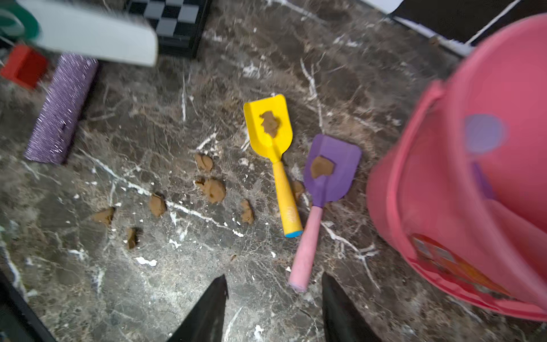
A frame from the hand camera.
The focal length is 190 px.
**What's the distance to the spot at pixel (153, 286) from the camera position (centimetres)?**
Roughly 26.5 cm.

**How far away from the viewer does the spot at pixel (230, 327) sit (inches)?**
Estimated at 9.9 in.

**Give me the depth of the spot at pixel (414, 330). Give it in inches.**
The camera is 9.8 in from the spot at pixel (414, 330).

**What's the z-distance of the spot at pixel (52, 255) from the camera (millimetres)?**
277 mm from the camera.

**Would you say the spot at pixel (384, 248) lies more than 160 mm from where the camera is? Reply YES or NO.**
YES

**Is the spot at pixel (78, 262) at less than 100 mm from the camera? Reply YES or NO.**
NO

